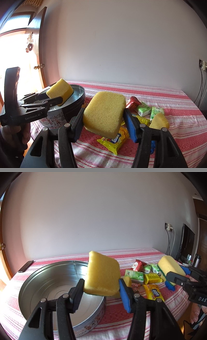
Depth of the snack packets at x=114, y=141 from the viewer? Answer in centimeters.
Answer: 16.0 cm
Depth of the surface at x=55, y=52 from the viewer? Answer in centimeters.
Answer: 71.0 cm
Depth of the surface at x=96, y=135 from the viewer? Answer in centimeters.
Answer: 19.3 cm
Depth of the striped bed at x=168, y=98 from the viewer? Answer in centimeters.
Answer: 33.5 cm
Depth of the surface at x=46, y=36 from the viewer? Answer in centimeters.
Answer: 66.6 cm
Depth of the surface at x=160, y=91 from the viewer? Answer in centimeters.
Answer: 41.8 cm
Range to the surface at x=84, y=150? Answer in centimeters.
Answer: 14.6 cm
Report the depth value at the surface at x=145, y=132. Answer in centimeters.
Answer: 6.1 cm
